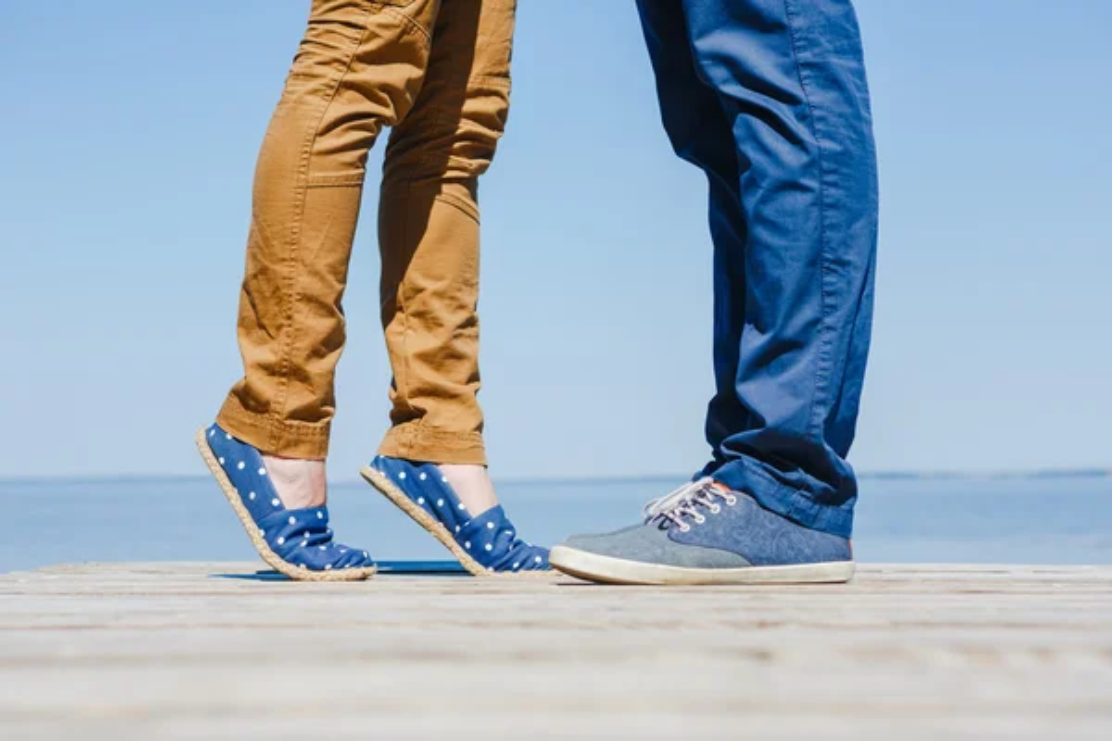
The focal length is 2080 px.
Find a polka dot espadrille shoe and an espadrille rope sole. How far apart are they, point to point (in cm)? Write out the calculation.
Polka dot espadrille shoe: pixel (454, 519), depth ≈ 214.2 cm
Espadrille rope sole: pixel (440, 528), depth ≈ 214.8 cm
Gap across the image ≈ 1.9 cm
Depth gap = 214.8 - 214.2 = 0.6 cm
Total distance = √(gap across the image² + depth gap²) = √(1.9² + 0.6²) = 2.0 cm
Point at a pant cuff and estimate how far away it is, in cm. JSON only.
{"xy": [786, 497], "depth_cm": 187.2}
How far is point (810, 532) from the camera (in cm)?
188.3
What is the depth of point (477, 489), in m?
2.147
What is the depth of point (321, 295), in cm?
201.0
